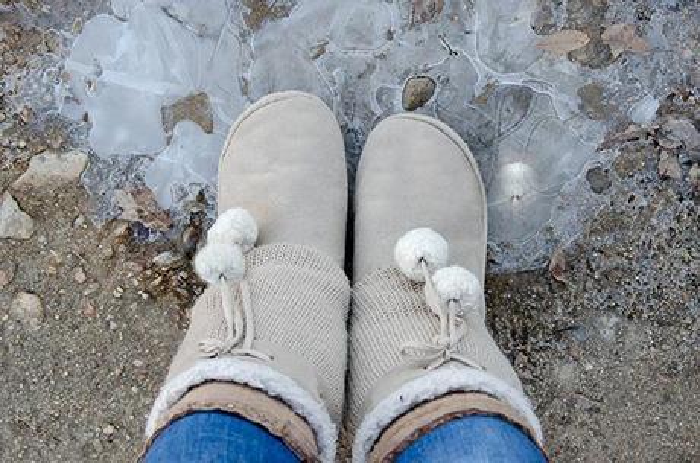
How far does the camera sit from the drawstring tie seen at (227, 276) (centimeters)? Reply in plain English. Along the camera's viewing axis, the drawstring tie seen at (227, 276) is 115.6 centimeters out.
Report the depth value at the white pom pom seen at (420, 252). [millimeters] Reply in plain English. In camera coordinates, the white pom pom seen at (420, 252) has a depth of 1192 millimeters.
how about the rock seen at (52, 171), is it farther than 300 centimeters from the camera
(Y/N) N
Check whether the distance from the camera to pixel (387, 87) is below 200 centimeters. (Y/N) Y
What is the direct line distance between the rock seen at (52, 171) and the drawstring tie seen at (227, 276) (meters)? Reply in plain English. In the real scene, the rock seen at (52, 171) and the drawstring tie seen at (227, 276) are separated by 0.248 meters, point to point.
